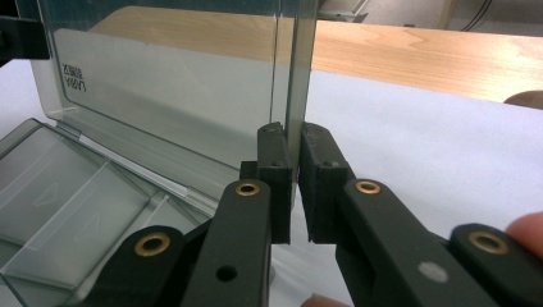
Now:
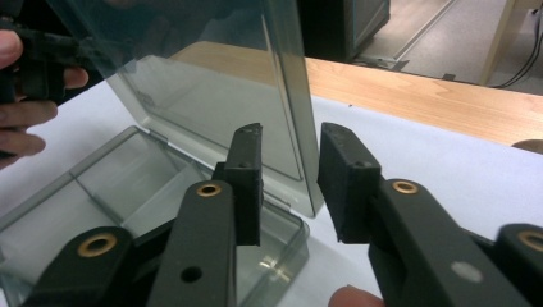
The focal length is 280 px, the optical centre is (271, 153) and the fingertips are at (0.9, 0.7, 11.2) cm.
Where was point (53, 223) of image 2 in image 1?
out of view
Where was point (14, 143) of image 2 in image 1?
out of view
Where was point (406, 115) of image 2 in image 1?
[377, 76]
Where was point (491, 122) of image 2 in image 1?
[477, 74]
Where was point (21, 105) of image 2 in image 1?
out of view
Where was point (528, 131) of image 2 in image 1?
[521, 81]
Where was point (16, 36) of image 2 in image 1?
out of view
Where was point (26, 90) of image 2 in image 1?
out of view
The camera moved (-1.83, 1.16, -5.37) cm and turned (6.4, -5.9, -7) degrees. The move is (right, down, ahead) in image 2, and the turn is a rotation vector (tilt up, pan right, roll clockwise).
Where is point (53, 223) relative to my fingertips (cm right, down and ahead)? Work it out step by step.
Same point in image 1: out of view, so can't triangulate
Depth ≈ 19.2 cm
Right of the camera ≈ -15.1 cm
Down from the camera ≈ 4.9 cm
From the fingertips = (right, down, depth) - fingertips = (-15.1, 4.9, 19.2) - (0.9, 0.7, 11.2) = (-16.0, 4.2, 8.0) cm
Would the fingertips close on that exact spot? no
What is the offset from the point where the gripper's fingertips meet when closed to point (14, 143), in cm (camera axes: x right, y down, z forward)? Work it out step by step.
Same point in image 1: out of view, so can't triangulate
Depth ≈ 23.0 cm
Right of the camera ≈ -21.3 cm
Down from the camera ≈ -0.8 cm
From the fingertips = (right, down, depth) - fingertips = (-21.3, -0.8, 23.0) - (0.9, 0.7, 11.2) = (-22.2, -1.5, 11.8) cm
Would the fingertips close on that exact spot? no
